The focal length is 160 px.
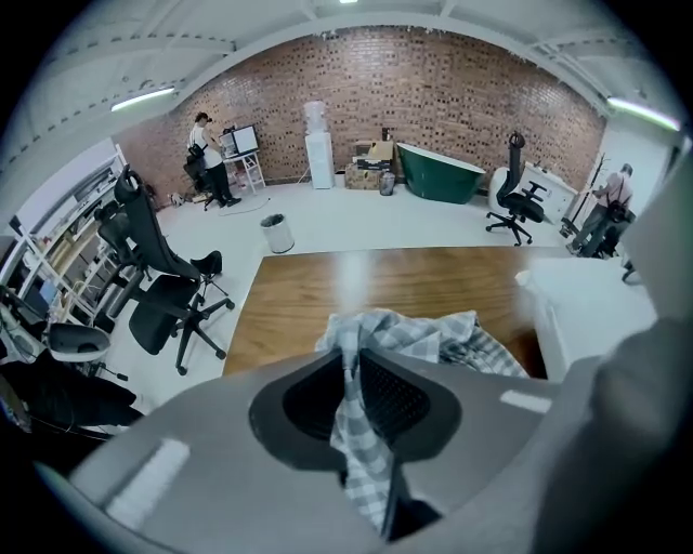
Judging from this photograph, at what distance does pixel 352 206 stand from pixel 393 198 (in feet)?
2.028

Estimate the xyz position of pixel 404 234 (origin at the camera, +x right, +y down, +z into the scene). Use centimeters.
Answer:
(52.4, -40.0, 158.0)

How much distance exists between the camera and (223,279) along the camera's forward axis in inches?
52.28

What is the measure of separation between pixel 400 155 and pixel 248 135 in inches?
98.49

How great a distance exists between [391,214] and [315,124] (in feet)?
5.611

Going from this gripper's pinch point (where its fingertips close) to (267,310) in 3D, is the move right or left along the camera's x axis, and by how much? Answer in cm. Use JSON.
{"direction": "left", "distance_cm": 16.4}

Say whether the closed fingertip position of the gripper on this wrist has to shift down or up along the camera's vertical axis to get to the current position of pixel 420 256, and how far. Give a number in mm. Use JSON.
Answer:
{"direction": "up", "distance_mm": 93}

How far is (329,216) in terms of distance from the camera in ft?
6.125

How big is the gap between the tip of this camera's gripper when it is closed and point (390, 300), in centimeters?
18.8

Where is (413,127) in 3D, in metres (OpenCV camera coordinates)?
(0.914, -2.210, 1.890)

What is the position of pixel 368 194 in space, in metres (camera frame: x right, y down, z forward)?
(0.243, -1.168, 2.253)

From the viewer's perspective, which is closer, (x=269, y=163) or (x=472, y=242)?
(x=472, y=242)

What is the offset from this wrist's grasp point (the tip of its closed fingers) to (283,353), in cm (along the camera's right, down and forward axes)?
(-11.5, 7.0, 12.1)

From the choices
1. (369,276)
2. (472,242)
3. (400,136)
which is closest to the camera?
(369,276)

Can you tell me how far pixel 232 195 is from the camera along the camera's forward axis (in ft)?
8.673

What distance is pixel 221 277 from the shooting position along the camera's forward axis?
1.349m

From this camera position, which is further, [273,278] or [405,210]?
[405,210]

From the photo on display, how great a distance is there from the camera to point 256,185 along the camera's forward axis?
107.72 inches

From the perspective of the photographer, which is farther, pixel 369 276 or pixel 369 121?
pixel 369 121

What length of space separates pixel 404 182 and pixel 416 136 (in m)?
0.754

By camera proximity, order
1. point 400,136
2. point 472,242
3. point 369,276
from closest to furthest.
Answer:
1. point 369,276
2. point 472,242
3. point 400,136

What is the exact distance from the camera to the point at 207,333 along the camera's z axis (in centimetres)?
97.2

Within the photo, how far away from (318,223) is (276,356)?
1736mm

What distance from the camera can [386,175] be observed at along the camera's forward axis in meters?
2.087

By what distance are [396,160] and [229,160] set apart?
9.379 feet

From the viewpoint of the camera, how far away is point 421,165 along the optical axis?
1801 mm

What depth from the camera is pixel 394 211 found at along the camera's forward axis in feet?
6.215
